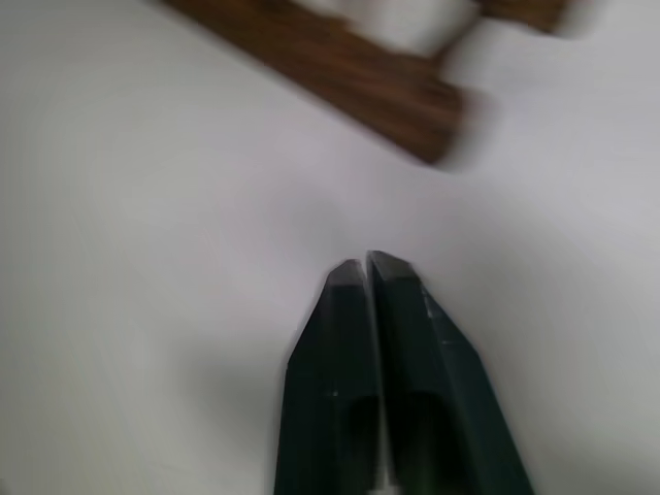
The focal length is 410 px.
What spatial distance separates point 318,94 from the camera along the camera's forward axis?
17.2 cm

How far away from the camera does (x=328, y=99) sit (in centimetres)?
17.1

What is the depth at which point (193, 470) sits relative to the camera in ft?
0.30

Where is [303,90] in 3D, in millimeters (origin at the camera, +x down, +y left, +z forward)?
(-67, 9, 173)

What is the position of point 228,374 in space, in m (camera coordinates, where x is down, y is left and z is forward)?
(0.032, 0.024, 0.102)

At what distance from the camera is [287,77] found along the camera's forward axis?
0.579ft

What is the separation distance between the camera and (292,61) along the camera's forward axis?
182 mm

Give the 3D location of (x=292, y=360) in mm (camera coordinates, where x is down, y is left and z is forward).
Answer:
(18, 5, 66)

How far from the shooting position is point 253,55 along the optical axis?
183 mm

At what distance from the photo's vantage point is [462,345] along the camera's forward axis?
0.216 feet

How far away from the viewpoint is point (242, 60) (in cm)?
18.1

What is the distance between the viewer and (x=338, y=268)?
86mm
